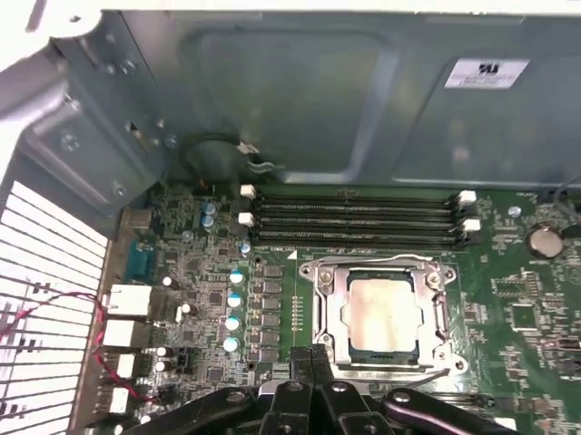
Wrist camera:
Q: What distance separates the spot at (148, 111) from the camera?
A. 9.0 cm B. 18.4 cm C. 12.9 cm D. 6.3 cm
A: B
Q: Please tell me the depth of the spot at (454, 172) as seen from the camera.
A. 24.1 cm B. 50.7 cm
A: A
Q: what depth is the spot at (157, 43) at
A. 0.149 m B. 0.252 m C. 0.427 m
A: A
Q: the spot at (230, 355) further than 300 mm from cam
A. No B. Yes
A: A
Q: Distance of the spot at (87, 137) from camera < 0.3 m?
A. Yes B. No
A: A
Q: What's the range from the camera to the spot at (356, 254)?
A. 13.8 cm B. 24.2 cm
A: B
